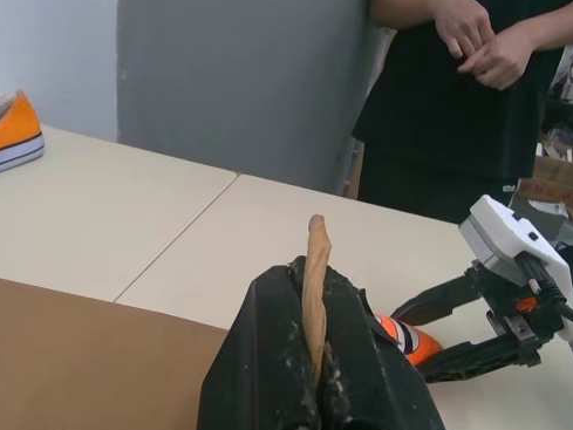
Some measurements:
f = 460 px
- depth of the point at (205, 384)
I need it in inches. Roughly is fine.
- 3 in.
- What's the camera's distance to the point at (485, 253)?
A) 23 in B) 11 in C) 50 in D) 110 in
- B
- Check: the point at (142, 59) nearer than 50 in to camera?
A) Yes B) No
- A
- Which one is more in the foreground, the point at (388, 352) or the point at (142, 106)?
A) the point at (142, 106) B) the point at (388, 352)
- B
